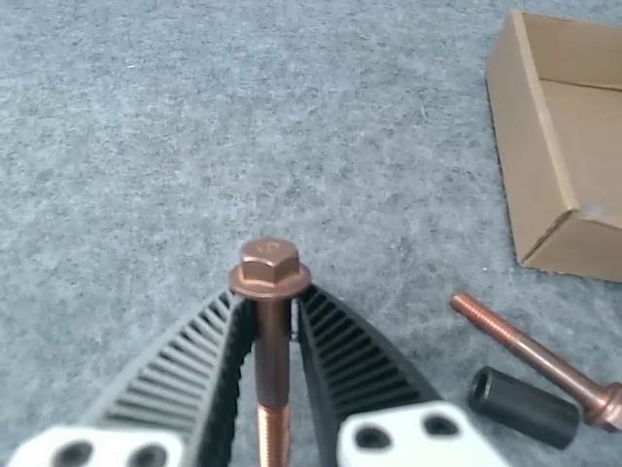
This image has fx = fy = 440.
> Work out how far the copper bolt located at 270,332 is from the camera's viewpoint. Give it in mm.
Around 119 millimetres.
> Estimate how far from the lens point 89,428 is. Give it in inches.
Around 3.0 inches.
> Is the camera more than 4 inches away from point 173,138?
Yes.
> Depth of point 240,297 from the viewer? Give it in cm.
Around 11.7 centimetres.
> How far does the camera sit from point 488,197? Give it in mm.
Around 223 millimetres.
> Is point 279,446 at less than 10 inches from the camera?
Yes.
